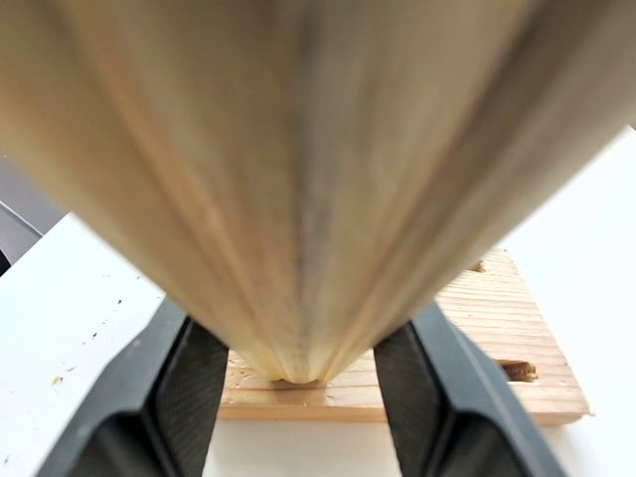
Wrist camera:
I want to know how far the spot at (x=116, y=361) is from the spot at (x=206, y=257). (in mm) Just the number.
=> 30
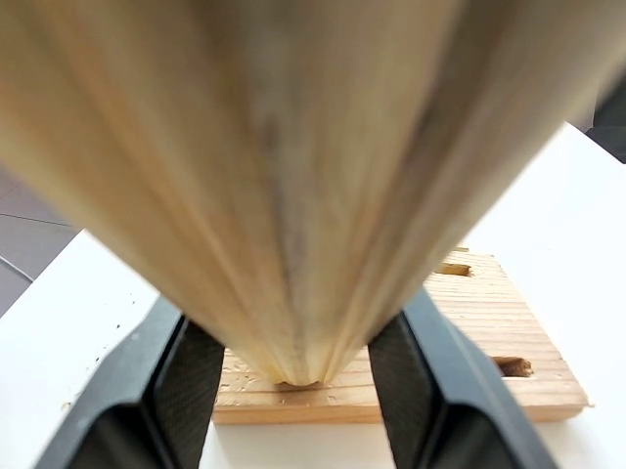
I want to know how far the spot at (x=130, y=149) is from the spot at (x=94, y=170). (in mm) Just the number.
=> 6
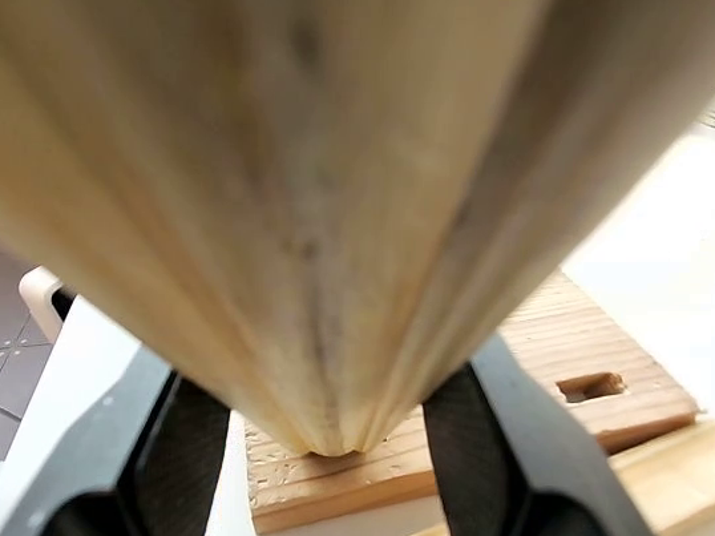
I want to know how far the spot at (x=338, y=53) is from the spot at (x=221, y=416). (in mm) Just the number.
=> 74
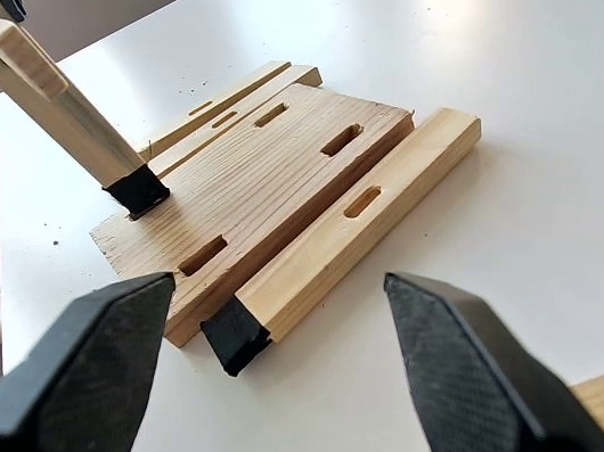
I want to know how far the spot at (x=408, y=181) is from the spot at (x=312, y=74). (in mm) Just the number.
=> 189
